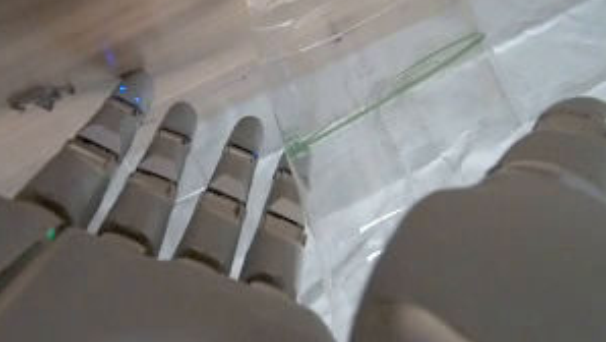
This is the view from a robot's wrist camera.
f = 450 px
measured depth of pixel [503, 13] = 25 inches
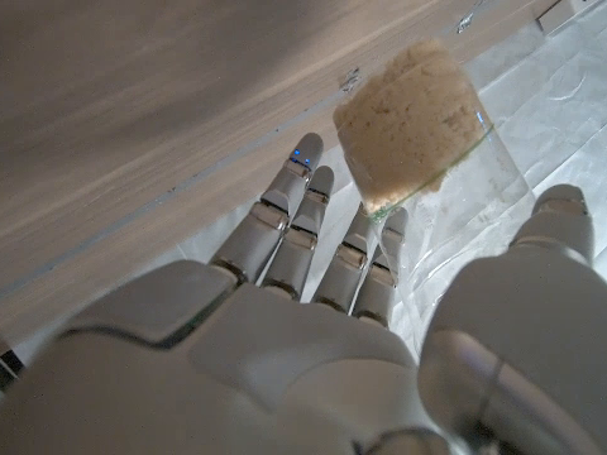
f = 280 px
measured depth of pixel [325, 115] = 13 inches
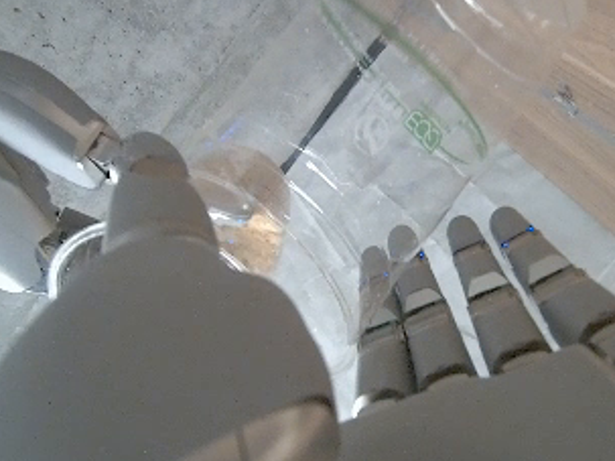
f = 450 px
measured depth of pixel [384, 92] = 5 inches
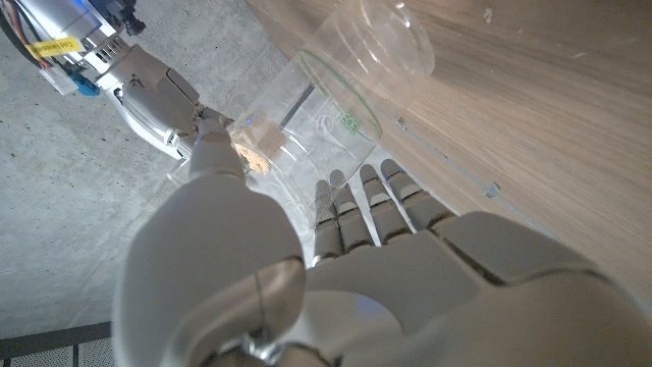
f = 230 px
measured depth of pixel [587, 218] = 8 inches
